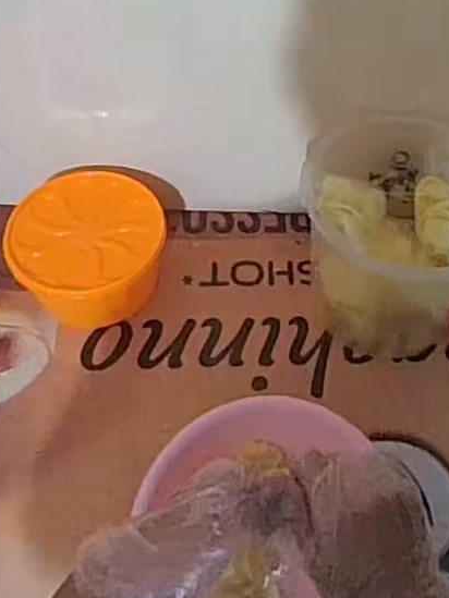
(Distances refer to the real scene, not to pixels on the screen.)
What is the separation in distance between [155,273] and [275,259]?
0.567 ft

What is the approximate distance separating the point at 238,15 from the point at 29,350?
49.9 centimetres

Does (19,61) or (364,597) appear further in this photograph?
(19,61)

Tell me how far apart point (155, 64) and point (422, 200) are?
384 millimetres

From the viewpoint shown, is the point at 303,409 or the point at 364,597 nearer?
the point at 364,597

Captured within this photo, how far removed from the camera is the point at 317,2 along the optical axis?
710mm

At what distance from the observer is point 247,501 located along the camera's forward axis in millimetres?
516

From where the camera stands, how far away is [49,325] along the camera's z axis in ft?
3.046

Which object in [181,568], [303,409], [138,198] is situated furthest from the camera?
[138,198]

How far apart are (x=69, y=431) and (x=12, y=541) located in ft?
0.402

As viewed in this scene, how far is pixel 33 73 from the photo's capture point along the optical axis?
86.0cm

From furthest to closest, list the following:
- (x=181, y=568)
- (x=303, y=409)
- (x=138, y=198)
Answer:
(x=138, y=198) > (x=303, y=409) > (x=181, y=568)

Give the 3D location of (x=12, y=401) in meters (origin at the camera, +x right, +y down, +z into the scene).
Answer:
(-0.252, 0.116, 0.881)

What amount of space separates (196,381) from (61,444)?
171 millimetres

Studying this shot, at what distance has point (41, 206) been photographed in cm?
89.1

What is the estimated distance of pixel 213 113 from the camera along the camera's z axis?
88.6 cm

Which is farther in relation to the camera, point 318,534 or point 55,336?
point 55,336

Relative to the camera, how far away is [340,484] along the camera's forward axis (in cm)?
50.4

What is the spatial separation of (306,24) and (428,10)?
142 millimetres

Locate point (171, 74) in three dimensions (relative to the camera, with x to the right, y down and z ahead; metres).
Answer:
(-0.070, -0.294, 0.852)

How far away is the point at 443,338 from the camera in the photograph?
88.9 centimetres

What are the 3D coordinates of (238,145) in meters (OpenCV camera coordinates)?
(0.019, -0.214, 0.914)

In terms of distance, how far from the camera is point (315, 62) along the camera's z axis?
2.491 ft
